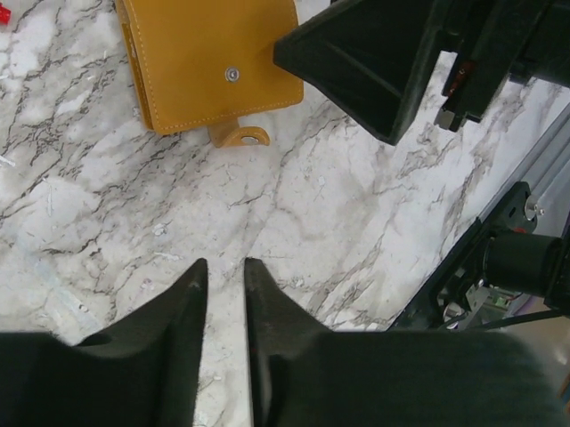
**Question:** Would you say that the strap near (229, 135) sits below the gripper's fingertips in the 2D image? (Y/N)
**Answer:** N.

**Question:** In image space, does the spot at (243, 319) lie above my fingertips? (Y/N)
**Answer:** N.

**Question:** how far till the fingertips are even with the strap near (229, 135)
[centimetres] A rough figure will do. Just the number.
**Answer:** 11

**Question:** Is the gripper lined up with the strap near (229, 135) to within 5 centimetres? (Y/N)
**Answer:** Y.

